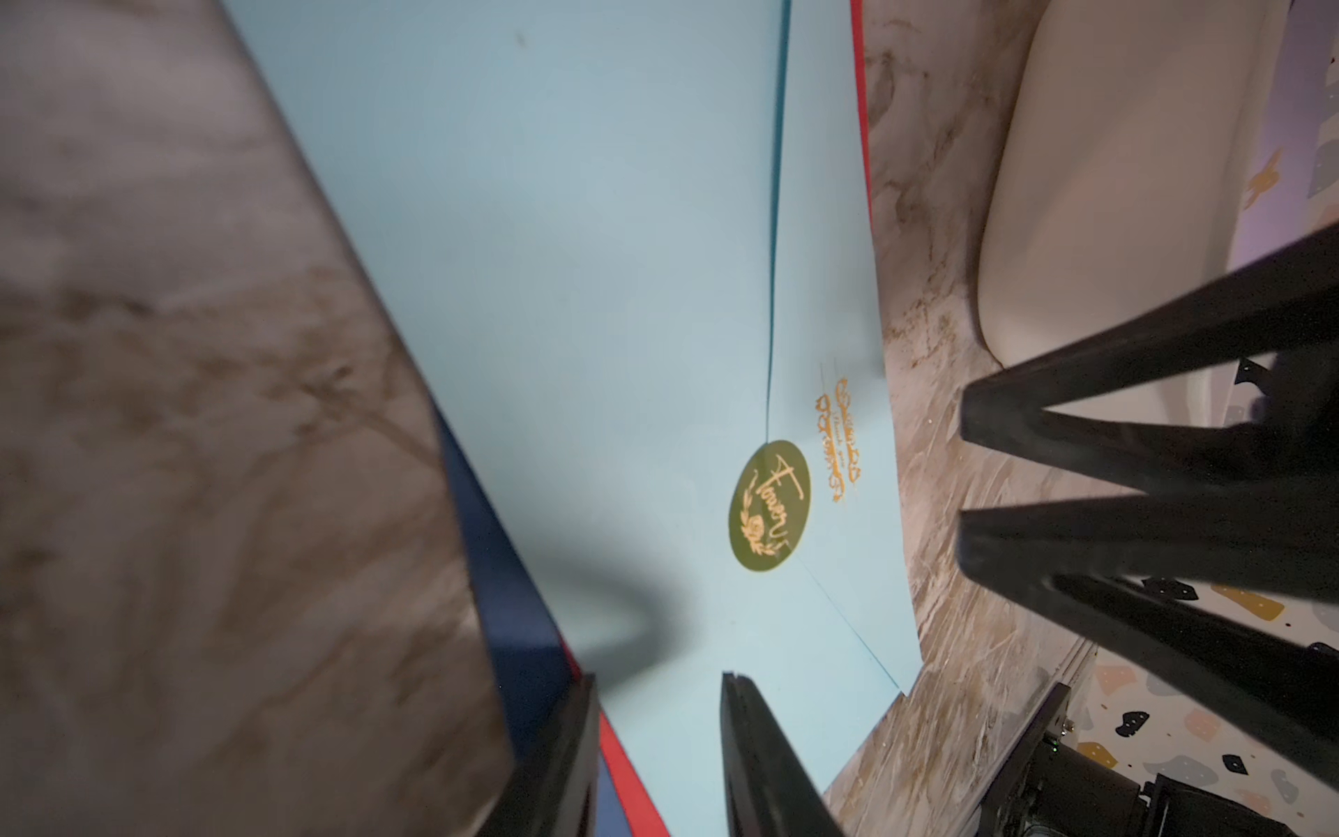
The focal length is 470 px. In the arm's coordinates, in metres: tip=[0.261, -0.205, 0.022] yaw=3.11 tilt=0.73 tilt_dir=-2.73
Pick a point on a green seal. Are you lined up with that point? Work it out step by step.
Green seal: pixel (769, 503)
Where the gripper would land if lowered straight down: (636, 674)
Error right in the image ≈ 0.042 m
Error up in the image ≈ 0.027 m
Image right, in the arm's axes = (cos(yaw), sin(yaw)) = (cos(3.11), sin(3.11)) = (-1.000, 0.032)
Image up, in the arm's axes = (-sin(yaw), cos(yaw)) = (-0.032, -1.000)
Move = error right * image right + error up * image up = 0.042 * (-1.000, 0.032) + 0.027 * (-0.032, -1.000) = (-0.043, -0.026) m
Target = tip + move = (0.261, -0.205) + (-0.043, -0.026) = (0.218, -0.231) m
Distance to move = sqrt((-0.043)^2 + (-0.026)^2) = 0.050 m
Lined up (within 0.02 m)? 0.050 >= 0.02, so no
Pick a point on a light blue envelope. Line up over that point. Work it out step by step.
Light blue envelope: pixel (565, 193)
Where the gripper would land if lowered straight down: (636, 674)
Error right in the image ≈ -0.015 m
Error up in the image ≈ 0.089 m
Image right, in the arm's axes = (cos(yaw), sin(yaw)) = (cos(3.11), sin(3.11)) = (-1.000, 0.032)
Image up, in the arm's axes = (-sin(yaw), cos(yaw)) = (-0.032, -1.000)
Move = error right * image right + error up * image up = -0.015 * (-1.000, 0.032) + 0.089 * (-0.032, -1.000) = (0.012, -0.089) m
Target = tip + move = (0.261, -0.205) + (0.012, -0.089) = (0.273, -0.294) m
Distance to move = sqrt(0.012^2 + (-0.089)^2) = 0.090 m
Lined up to begin with (within 0.02 m)? 0.090 >= 0.02, so no
